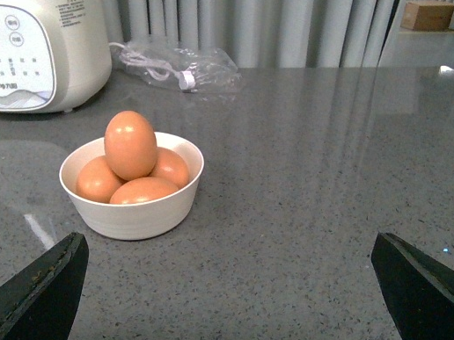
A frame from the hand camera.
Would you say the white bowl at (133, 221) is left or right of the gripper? Left.
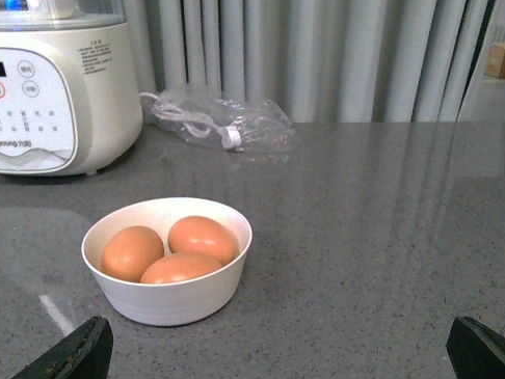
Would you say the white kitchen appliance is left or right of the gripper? Left.
